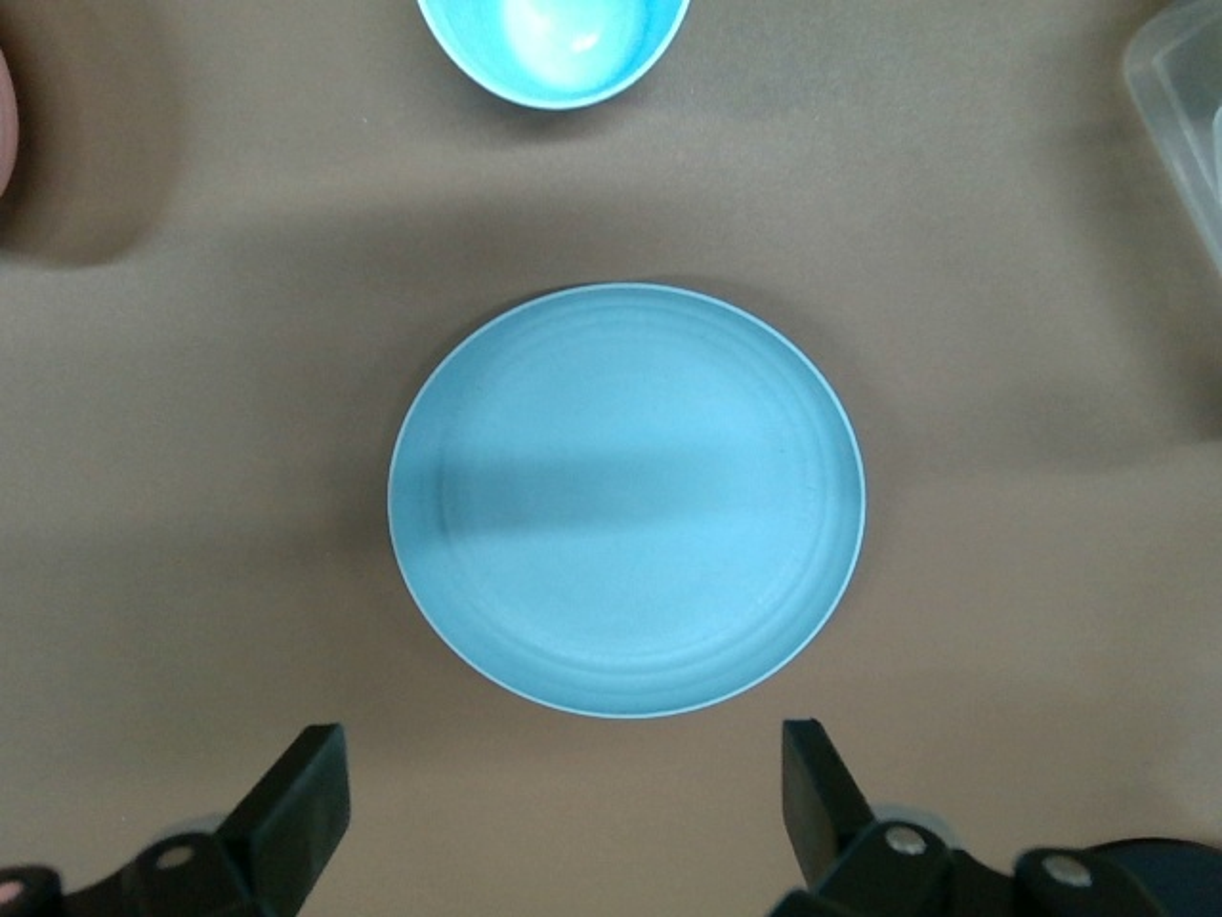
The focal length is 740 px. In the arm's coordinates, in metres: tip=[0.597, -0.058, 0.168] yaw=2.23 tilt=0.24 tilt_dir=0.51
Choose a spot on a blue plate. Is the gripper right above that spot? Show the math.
Blue plate: at (631, 482)
Going straight down, the gripper lands at: (599, 465)
Error right in the picture ≈ 0.014 m
Error up in the picture ≈ -0.008 m
Picture right, in the arm's axes = (cos(yaw), sin(yaw)) = (cos(2.23), sin(2.23)) = (-0.612, 0.790)
Picture up, in the arm's axes = (-sin(yaw), cos(yaw)) = (-0.790, -0.612)
Move = error right · picture right + error up · picture up = 0.014 · (-0.612, 0.790) + (-0.008) · (-0.790, -0.612) = (-0.002, 0.016) m
New position = tip + move = (0.597, -0.058) + (-0.002, 0.016) = (0.595, -0.042) m
Length of the move = √((-0.002)² + 0.016²) = 0.016 m
Lined up (within 0.02 m)? 0.016 < 0.02, so yes
